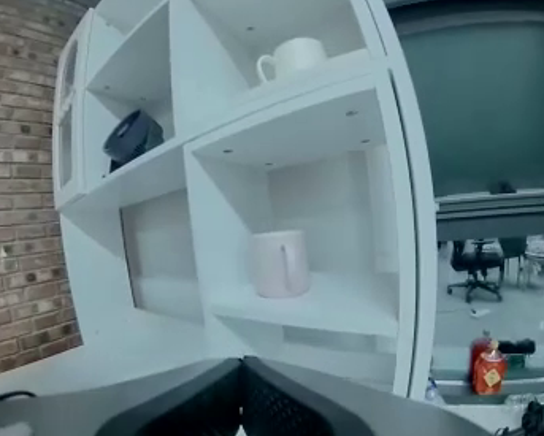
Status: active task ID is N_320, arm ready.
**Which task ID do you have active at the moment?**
My active task ID is N_320.

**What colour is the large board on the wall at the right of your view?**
The board is dark green.

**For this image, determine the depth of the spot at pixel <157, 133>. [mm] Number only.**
541

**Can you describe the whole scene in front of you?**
I'm facing a white shelving unit with two mugs in its compartments and a dark object on the left. A brick wall is on the far left, and on the right I can see a room with a board, office chairs and some red and orange items. My gripper is at the bottom of the view.

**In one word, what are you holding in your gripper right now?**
Nothing

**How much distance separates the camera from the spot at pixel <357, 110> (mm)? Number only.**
271

